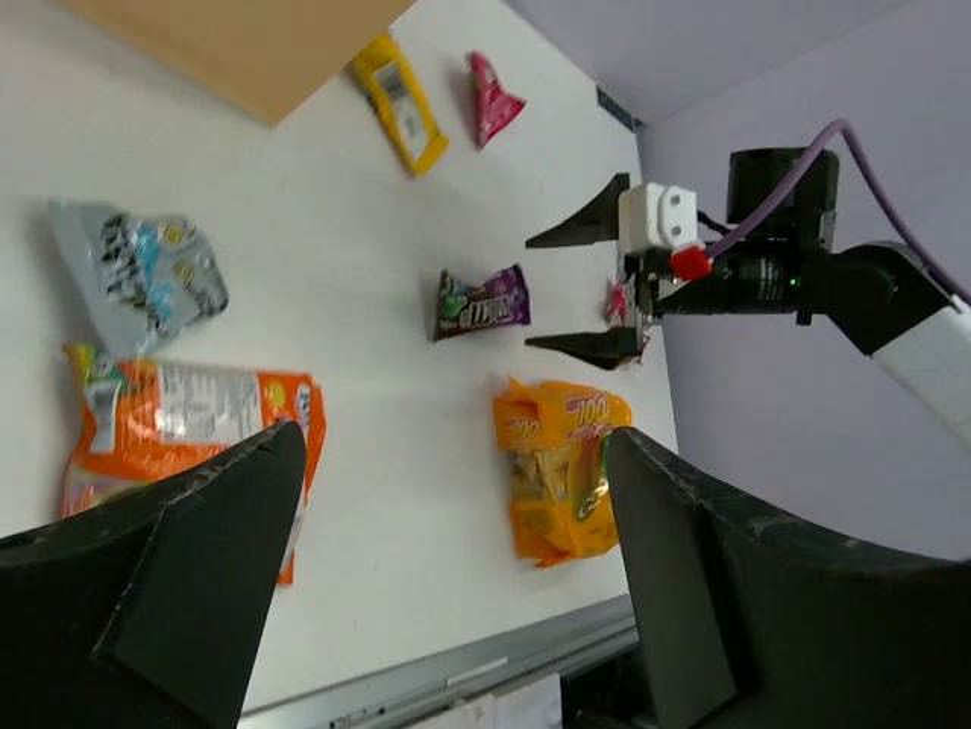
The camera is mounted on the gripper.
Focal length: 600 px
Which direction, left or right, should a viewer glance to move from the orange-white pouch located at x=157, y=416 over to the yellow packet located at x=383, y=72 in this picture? right
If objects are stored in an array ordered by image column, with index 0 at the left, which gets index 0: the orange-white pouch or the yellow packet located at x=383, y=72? the orange-white pouch
